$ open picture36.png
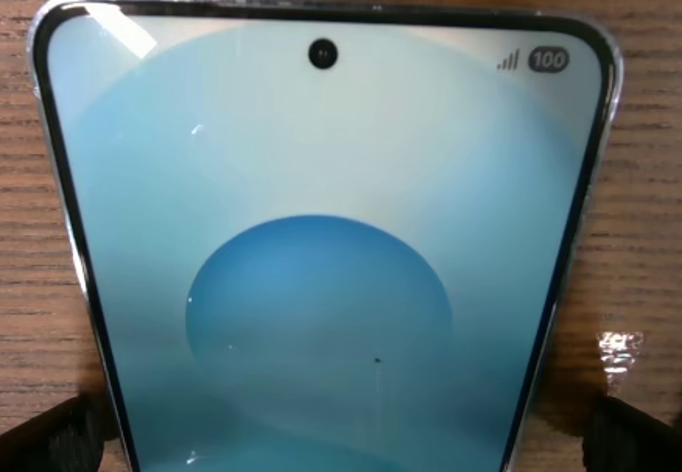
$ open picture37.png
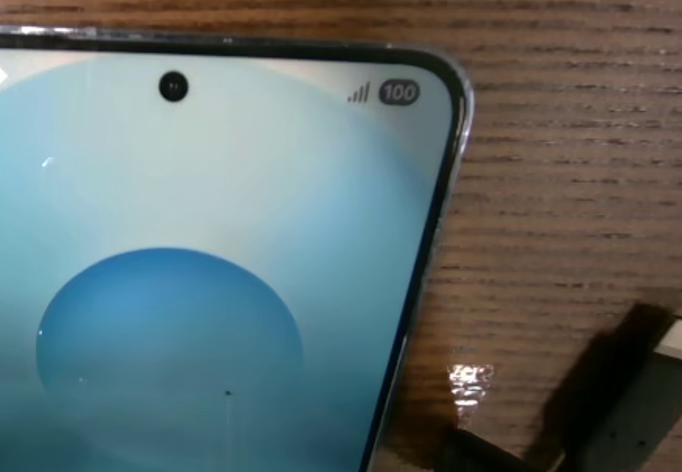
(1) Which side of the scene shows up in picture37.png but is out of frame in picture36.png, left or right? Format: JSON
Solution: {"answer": "right"}
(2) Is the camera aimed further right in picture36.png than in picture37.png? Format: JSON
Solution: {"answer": "no"}
